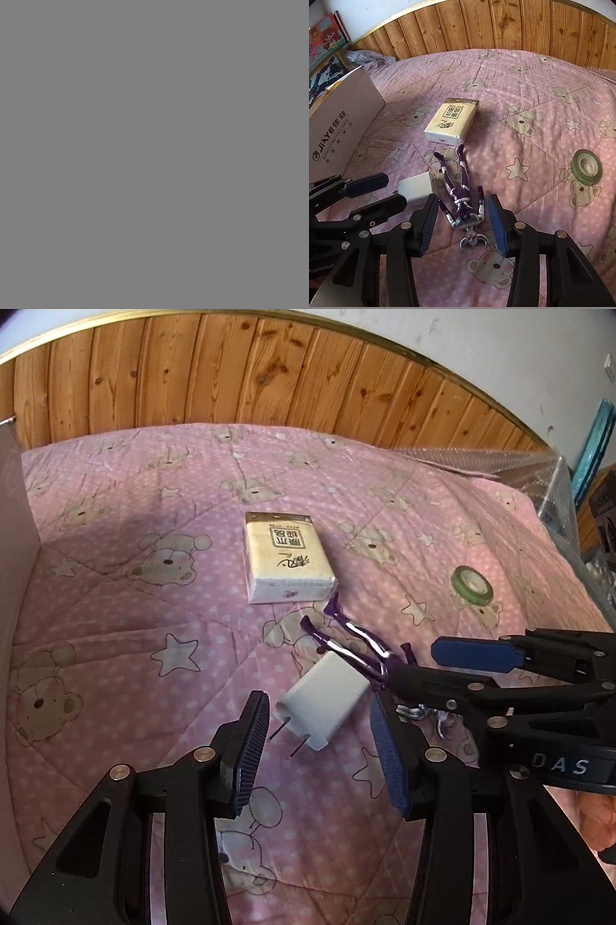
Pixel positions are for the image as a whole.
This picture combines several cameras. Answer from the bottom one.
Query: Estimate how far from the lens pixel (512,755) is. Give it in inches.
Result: 2.7 inches
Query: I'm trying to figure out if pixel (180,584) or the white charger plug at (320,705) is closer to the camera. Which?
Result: the white charger plug at (320,705)
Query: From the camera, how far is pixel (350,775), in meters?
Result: 0.130 meters
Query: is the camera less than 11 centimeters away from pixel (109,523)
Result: no
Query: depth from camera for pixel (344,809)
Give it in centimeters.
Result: 11.8 centimeters
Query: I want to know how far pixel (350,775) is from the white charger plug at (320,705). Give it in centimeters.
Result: 4.1 centimeters
